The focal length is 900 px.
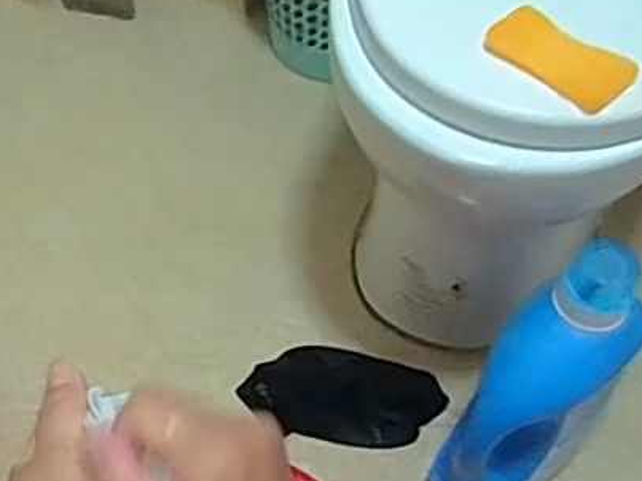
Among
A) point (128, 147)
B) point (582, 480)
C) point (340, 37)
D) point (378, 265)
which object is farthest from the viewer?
point (128, 147)

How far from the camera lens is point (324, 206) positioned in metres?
1.056

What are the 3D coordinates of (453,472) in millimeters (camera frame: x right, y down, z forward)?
(123, 216, 841)

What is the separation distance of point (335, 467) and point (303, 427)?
5.3 cm

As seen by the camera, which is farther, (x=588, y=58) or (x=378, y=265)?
(x=378, y=265)

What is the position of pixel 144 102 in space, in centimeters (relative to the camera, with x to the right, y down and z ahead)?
(-24.6, -19.2, 124.9)

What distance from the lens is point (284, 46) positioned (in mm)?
1239

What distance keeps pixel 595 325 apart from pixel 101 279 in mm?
567

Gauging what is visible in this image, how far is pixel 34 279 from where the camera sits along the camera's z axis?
1.029 metres

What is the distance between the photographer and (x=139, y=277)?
3.408 feet

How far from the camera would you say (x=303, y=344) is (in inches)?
39.39

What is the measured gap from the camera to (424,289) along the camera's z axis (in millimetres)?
957

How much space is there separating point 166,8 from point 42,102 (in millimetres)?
246

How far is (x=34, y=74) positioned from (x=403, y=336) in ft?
2.073

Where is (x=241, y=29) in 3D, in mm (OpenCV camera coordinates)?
(-116, -307, 1316)

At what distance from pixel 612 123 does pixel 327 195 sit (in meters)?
0.467

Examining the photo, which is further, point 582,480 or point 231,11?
point 231,11

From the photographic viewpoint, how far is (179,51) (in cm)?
128.6

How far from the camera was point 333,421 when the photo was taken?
0.927 m

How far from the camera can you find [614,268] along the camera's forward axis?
27.75 inches

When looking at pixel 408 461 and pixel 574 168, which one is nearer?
pixel 574 168

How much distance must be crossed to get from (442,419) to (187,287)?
32.4 cm

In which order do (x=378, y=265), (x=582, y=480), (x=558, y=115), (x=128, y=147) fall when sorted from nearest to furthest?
(x=558, y=115) < (x=582, y=480) < (x=378, y=265) < (x=128, y=147)
